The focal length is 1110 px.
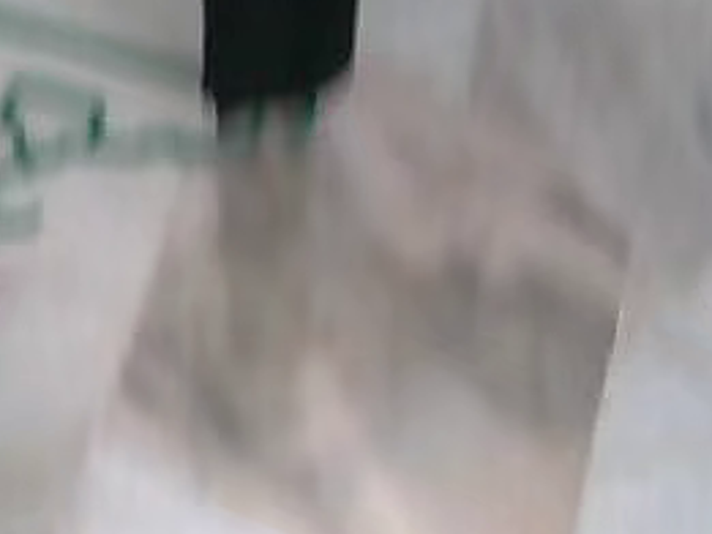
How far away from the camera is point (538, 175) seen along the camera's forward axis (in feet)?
2.74

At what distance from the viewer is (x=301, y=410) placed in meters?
0.75

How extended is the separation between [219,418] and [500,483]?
0.625 ft

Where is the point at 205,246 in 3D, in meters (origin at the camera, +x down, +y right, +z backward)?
(-0.015, -0.109, -0.791)

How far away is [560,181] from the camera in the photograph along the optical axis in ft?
2.74

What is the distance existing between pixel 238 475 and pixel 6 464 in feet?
0.51

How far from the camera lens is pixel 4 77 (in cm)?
82.7

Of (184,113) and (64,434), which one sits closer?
(64,434)

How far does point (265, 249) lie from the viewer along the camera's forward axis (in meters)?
0.80

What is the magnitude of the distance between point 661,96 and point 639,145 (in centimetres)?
4.6

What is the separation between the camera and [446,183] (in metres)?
0.83

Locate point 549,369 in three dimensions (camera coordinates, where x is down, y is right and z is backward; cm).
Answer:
(7.0, 13.1, -77.8)

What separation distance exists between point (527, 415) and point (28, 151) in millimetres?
408

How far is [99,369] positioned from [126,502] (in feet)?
0.31

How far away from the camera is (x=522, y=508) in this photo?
0.73 meters

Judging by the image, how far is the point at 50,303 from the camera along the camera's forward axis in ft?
2.50

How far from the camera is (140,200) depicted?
800 mm

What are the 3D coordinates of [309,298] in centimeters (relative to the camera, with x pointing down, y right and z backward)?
(2.2, -3.4, -78.3)
